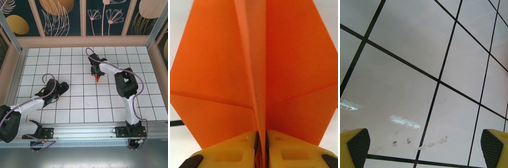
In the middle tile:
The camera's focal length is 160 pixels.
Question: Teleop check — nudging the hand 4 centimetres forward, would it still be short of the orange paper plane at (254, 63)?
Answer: nope

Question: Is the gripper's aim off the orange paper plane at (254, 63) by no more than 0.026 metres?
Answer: nope

